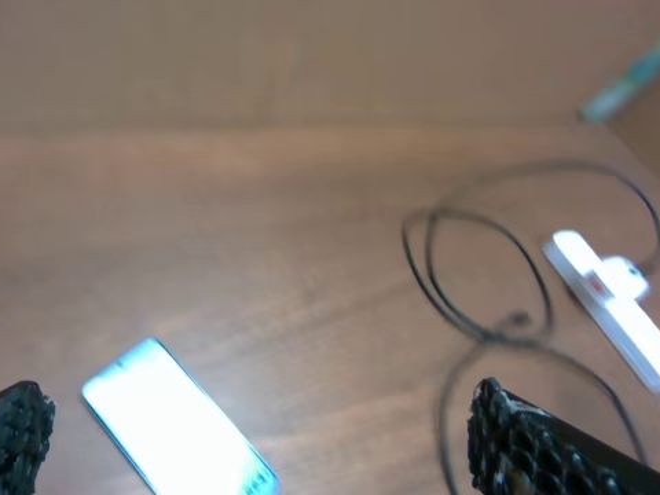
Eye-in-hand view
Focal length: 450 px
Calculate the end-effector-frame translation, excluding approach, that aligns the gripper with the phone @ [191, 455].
2.2 inches to the left, 8.9 inches down.

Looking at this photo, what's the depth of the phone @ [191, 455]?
13.6 inches.

